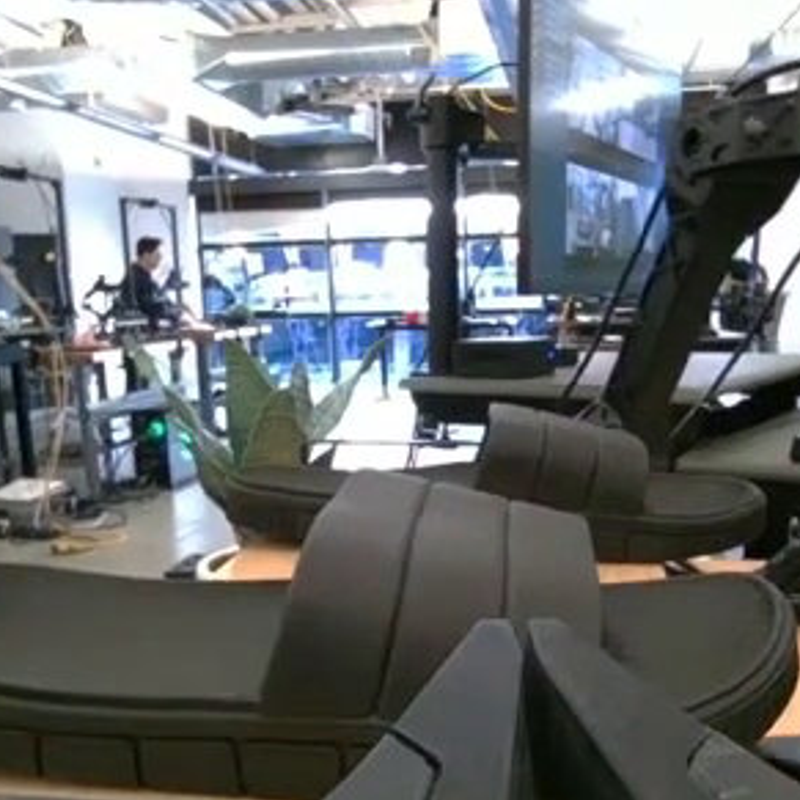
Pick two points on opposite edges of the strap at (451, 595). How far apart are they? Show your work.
Physical size ≈ 7.4 cm
Edge pixels: (290, 595), (597, 595)
Size in the image = 597 − 290 = 307 px
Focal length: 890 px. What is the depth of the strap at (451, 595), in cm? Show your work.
Depth = focal length × physical size ÷ size in the image = 890 × 7.4 ÷ 307 = 21.5 cm
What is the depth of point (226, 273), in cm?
502.1
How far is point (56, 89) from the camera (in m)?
4.90
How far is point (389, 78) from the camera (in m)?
5.01
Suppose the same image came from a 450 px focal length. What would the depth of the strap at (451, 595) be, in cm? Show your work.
Depth = focal length × physical size ÷ size in the image = 450 × 7.4 ÷ 307 = 10.8 cm
